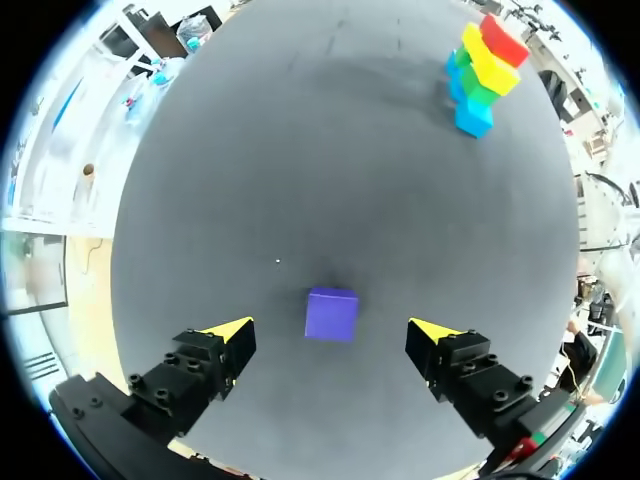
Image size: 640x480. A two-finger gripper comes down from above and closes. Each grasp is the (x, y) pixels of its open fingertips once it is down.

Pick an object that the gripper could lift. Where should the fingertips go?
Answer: [[295, 306], [367, 310]]

